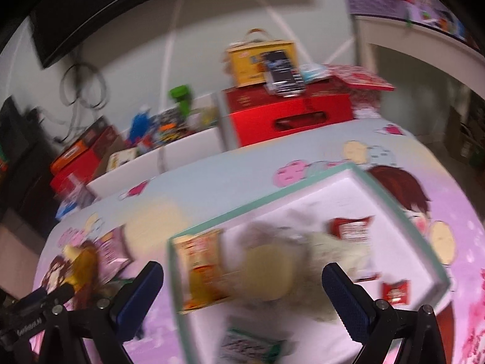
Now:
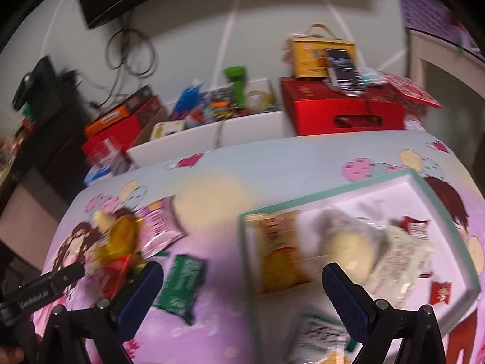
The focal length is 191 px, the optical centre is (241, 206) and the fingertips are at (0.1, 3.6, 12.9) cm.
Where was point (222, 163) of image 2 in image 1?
[163, 188]
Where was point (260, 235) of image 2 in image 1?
[185, 256]
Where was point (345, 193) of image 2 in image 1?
[272, 201]
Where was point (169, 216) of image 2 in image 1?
[119, 245]
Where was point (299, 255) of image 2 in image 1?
[214, 273]
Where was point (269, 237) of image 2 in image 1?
[189, 257]
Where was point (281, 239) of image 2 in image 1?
[196, 259]
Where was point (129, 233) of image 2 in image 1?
[91, 263]
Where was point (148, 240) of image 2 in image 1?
[103, 268]
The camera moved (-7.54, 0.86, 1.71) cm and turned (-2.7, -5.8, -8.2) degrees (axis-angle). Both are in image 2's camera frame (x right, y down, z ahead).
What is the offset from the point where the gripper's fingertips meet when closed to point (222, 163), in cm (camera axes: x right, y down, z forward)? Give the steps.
Same point in image 1: (163, 188)
Lens distortion: too large to triangulate
Estimated depth ≈ 35.3 cm
Right of the camera ≈ -3.4 cm
Down from the camera ≈ -8.2 cm
From the fingertips = (right, down, depth) - fingertips = (-3.4, -8.2, 35.3) - (0.1, 3.6, 12.9) = (-3.5, -11.8, 22.4) cm
If I closed now, would that point be between the fingertips? no
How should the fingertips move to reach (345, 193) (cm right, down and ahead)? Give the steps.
Same point in image 1: (272, 201)
Lens distortion: too large to triangulate
Estimated depth ≈ 23.3 cm
Right of the camera ≈ 14.2 cm
Down from the camera ≈ -1.9 cm
From the fingertips = (right, down, depth) - fingertips = (14.2, -1.9, 23.3) - (0.1, 3.6, 12.9) = (14.1, -5.5, 10.4) cm
If I closed now, would that point be between the fingertips? no
